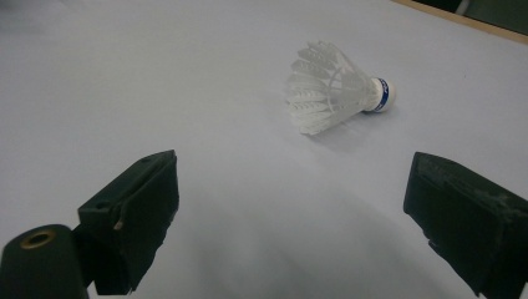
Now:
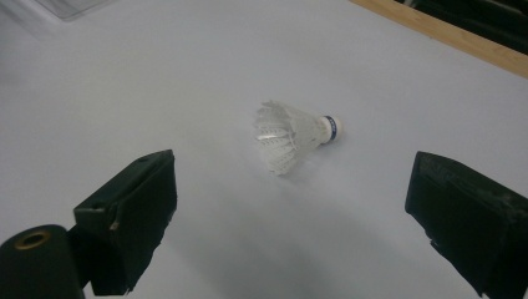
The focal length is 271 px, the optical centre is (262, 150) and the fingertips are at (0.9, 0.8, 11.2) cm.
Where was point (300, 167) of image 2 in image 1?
[341, 134]
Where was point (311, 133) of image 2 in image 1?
[357, 96]
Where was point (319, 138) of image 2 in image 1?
[365, 103]
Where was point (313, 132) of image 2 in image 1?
[358, 94]
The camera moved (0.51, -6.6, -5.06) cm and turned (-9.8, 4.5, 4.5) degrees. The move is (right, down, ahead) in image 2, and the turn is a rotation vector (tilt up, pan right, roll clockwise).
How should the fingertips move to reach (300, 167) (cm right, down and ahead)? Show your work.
In image 1: (341, 134)
Lens distortion: small
Corrected for the turn = (341, 134) rotated by (9.8, -4.5, -4.5) degrees = (317, 82)
Disparity in y = 82 - 167 = -85 px
Pixels from centre = 82 - 150 = -68 px
Depth = (focal length * move down - pixels from centre * move ahead) / disparity = (271 * (-6.6) - (-68) * (-5.06)) / (-85) = (-1788.6 - 344.08) / (-85) = -2132.68 / (-85) = 25.1 cm
Right of the camera = (x - centre x) * depth / focal length = (300 - 262) * 25.1 / 271 = 3.5 cm
Down from the camera = (y - centre y) * depth / focal length = (167 - 150) * 25.1 / 271 = 1.6 cm
From the fingertips = (right, down, depth) - fingertips = (3.5, 1.6, 25.1) - (0.9, 0.8, 11.2) = (2.6, 0.8, 13.9) cm
Would the fingertips close on that exact spot? no
